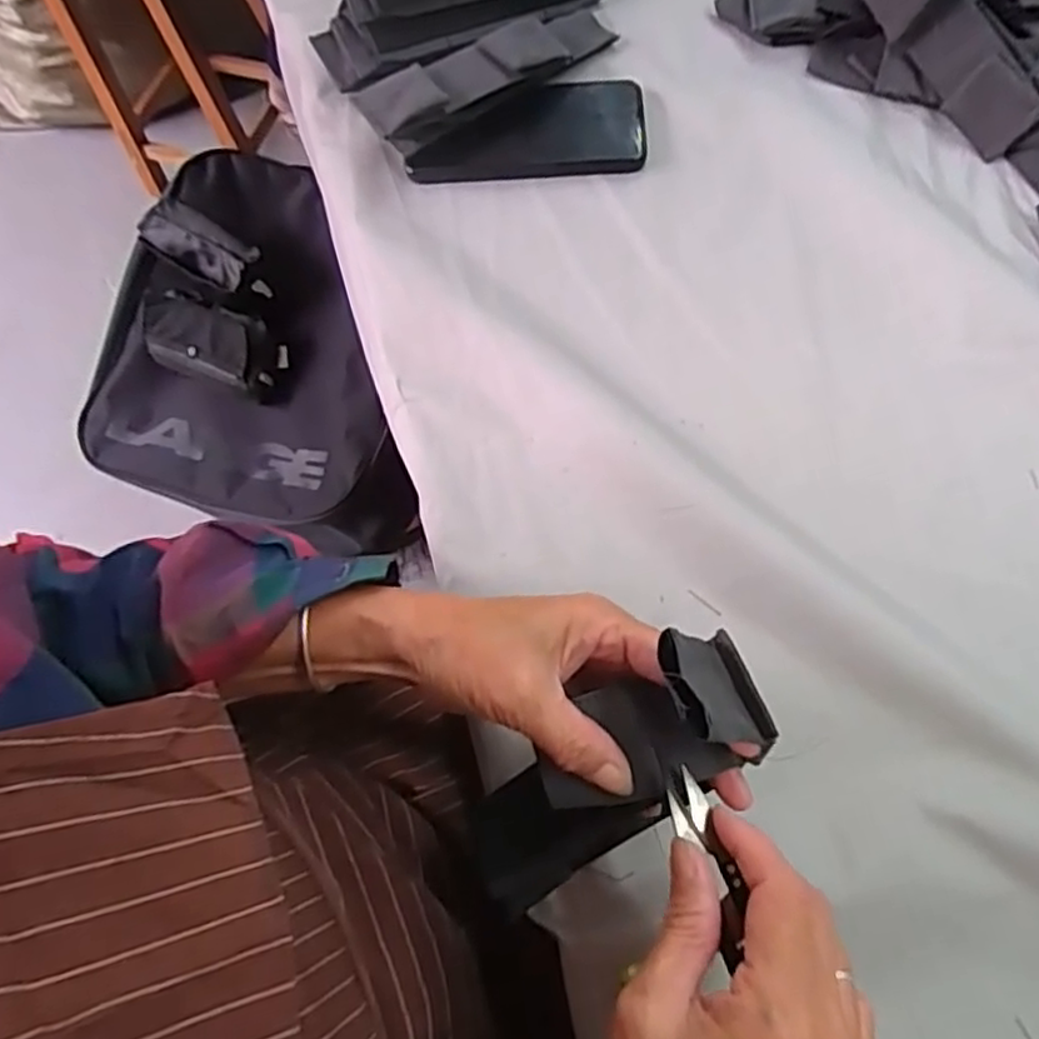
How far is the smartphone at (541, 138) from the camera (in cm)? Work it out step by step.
Edge pixels: (407, 159), (647, 144)
True size parallel to the image plane ≈ 16.4 cm
Size in the image = √((647 − 407)² + (159 − 144)²) = 240 px
Focal length ≈ 780 px
Depth = focal length × true size ÷ size in the image = 780 × 16.4 ÷ 240 = 53.3 cm
